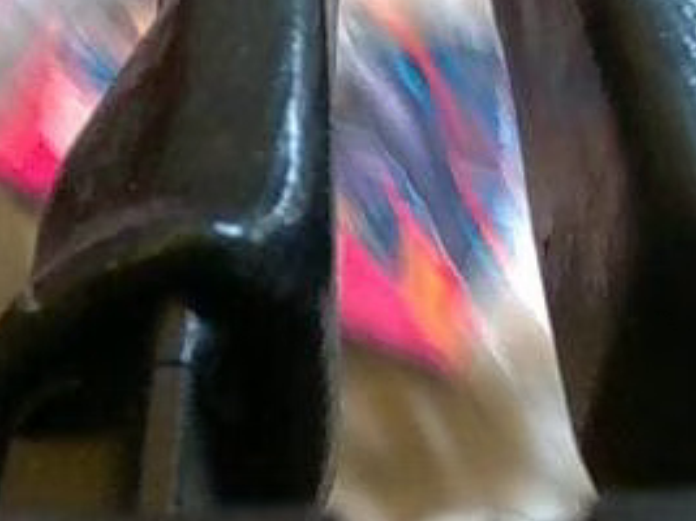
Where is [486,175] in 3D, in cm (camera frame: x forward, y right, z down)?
(43.4, 5.7, -3.6)

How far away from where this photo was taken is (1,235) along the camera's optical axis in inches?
16.97

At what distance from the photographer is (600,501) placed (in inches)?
2.52

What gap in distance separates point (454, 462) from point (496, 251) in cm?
8.4

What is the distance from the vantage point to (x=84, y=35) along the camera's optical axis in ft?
1.579

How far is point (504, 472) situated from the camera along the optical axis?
1.282 feet

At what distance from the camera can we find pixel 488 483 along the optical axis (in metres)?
0.390

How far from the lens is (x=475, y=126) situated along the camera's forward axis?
44.6cm

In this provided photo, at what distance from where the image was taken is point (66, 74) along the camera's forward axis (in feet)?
1.528

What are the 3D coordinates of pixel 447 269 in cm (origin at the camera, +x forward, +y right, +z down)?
(41.2, 3.8, 0.3)

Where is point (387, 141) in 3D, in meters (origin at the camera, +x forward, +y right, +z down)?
(0.445, 0.016, -0.051)

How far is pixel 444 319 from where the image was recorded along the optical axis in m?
0.400

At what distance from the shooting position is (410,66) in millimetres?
467
